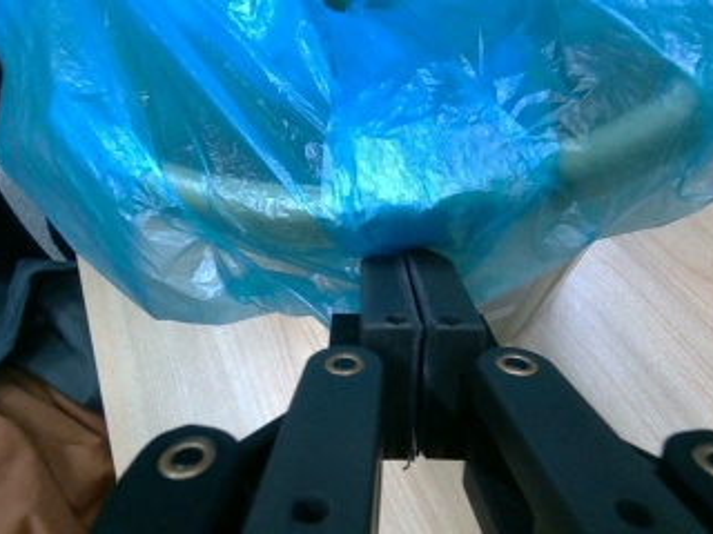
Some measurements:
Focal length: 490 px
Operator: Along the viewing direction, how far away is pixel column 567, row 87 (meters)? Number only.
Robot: 0.096
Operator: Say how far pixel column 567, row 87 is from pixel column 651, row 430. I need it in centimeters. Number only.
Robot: 21.0
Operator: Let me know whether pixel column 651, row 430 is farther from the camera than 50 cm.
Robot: No
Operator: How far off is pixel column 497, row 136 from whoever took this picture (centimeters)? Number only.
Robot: 9.4
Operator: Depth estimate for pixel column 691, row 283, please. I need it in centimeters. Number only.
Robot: 26.6
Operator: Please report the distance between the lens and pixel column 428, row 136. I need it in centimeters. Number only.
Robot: 9.6
